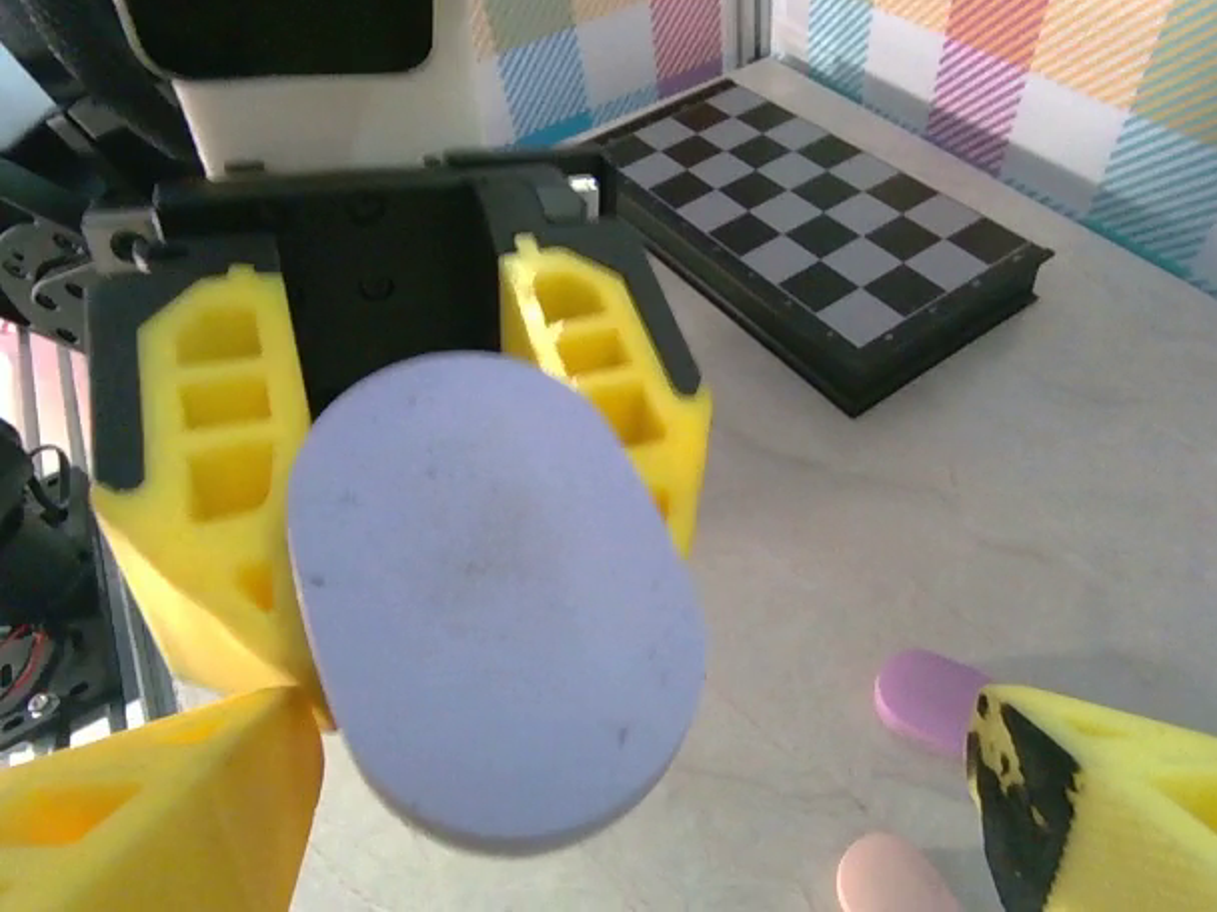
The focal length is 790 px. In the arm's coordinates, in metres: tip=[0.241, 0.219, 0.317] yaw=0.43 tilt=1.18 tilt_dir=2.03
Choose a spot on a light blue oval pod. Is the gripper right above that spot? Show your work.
Light blue oval pod: pixel (505, 621)
Spot straight below the gripper: (643, 731)
Gap right in the image ≈ -0.013 m
Gap up in the image ≈ 0.003 m
Image right, in the arm's axes = (cos(yaw), sin(yaw)) = (cos(0.43), sin(0.43)) = (0.909, 0.417)
Image up, in the arm's axes = (-sin(yaw), cos(yaw)) = (-0.417, 0.909)
Move = gap right * image right + gap up * image up = -0.013 * (0.909, 0.417) + 0.003 * (-0.417, 0.909) = (-0.013, -0.003) m
New position = tip + move = (0.241, 0.219) + (-0.013, -0.003) = (0.228, 0.216) m
Length of the move = sqrt((-0.013)^2 + (-0.003)^2) = 0.013 m
Lined up (within 0.02 m)? 0.013 < 0.02, so yes
